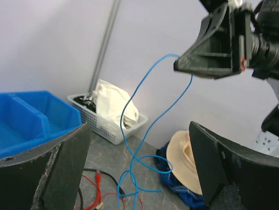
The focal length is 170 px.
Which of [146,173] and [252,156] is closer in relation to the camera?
[252,156]

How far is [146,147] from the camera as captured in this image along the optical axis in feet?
2.741

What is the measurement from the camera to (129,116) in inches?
32.27

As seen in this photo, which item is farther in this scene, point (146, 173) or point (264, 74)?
point (146, 173)

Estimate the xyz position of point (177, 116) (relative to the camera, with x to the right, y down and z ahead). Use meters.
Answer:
(0.175, 0.054, 0.839)

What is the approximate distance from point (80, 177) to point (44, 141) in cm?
49.4

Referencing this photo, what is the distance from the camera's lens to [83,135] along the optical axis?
0.424 ft

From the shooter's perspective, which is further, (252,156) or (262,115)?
(262,115)

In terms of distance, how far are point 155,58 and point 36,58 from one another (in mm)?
514

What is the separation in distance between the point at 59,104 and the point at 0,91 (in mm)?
197

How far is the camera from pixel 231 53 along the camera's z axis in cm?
23.6

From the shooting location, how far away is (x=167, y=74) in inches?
32.77

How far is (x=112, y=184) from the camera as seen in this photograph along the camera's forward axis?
0.538m

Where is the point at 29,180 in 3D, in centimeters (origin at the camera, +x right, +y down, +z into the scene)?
(-4.5, 3.0, 6.8)

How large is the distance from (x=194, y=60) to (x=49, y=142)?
199mm

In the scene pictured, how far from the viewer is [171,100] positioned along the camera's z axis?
0.842 metres

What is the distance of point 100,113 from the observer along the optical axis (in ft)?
2.481

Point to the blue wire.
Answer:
[148, 130]
